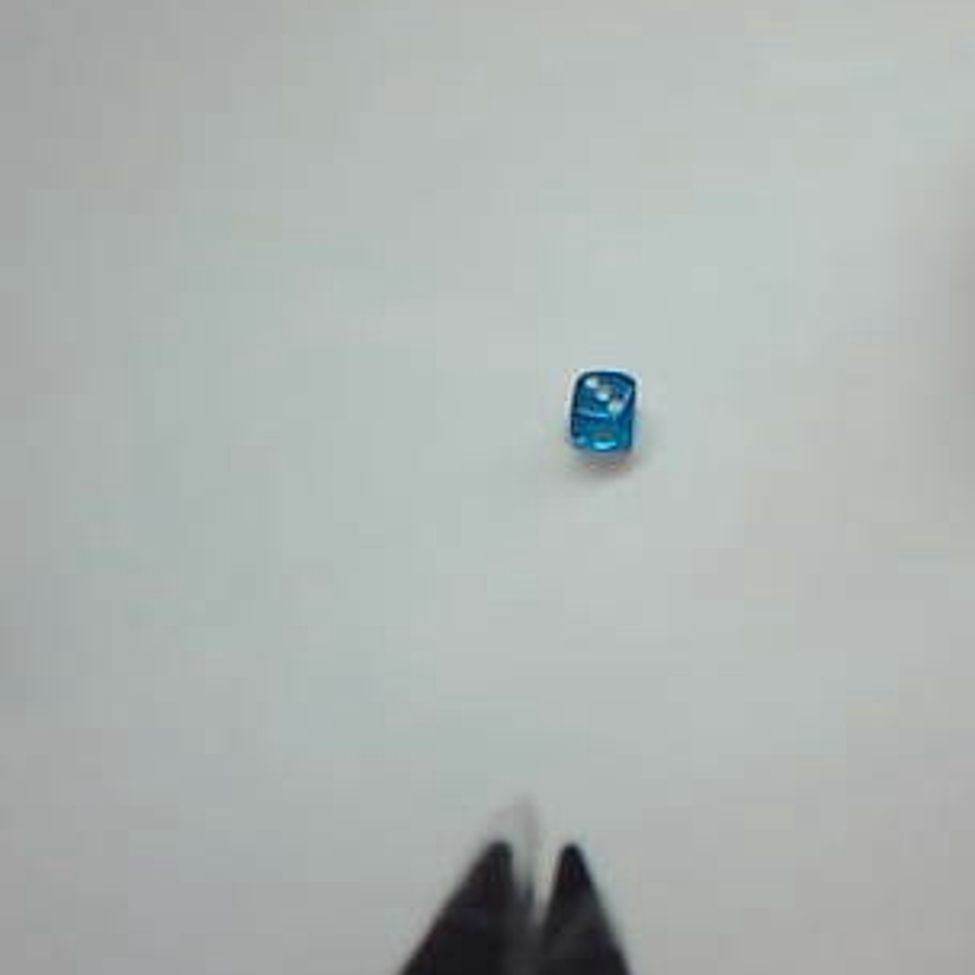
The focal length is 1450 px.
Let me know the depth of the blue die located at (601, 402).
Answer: 263 mm
